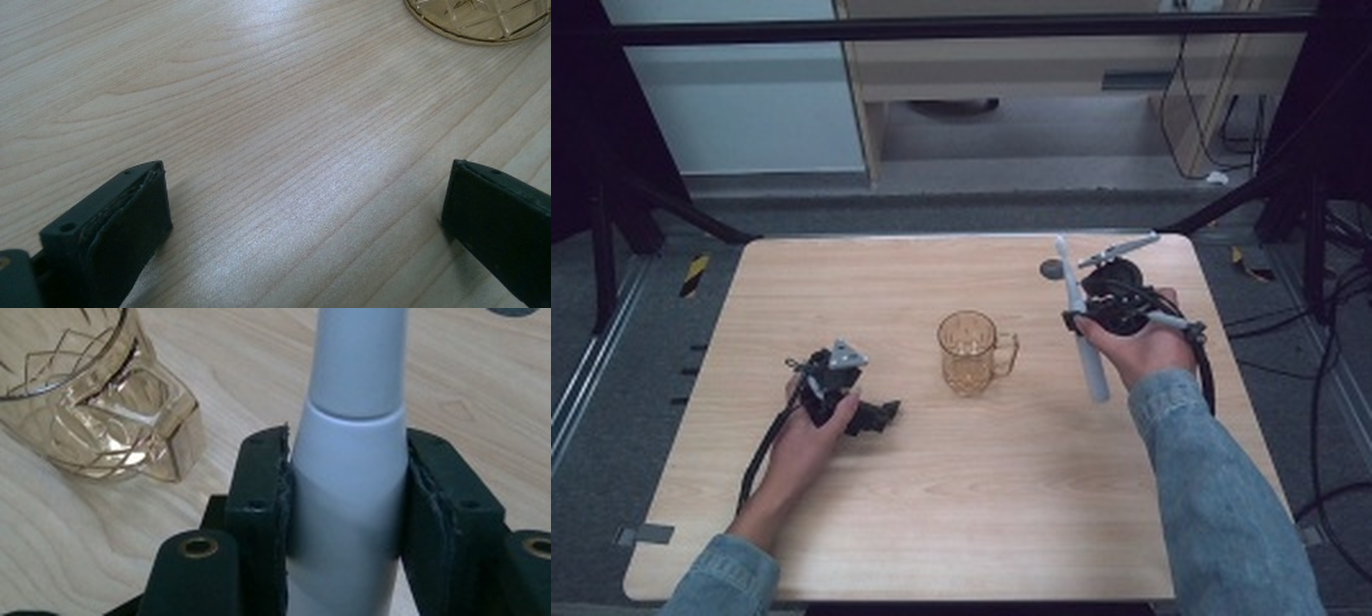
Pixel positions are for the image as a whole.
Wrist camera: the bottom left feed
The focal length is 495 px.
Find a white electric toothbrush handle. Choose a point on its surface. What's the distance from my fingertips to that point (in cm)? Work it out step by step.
Where the fingertips would meet: at (337, 465), depth: about 11.2 cm
White electric toothbrush handle: at (350, 483), depth: about 8.5 cm
Forward = object depth - fingertip depth = 8.5 - 11.2 = -2.7 cm
Right of the fingertips: about 0.0 cm
Down from the fingertips: about 0.2 cm
Total distance = sqrt(forward^2 + right^2 + down^2) = sqrt((-2.7)^2 + 0.0^2 + 0.2^2) = 2.7 cm
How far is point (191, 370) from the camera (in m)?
0.28
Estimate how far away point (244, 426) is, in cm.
27.1
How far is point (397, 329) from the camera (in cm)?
7.9
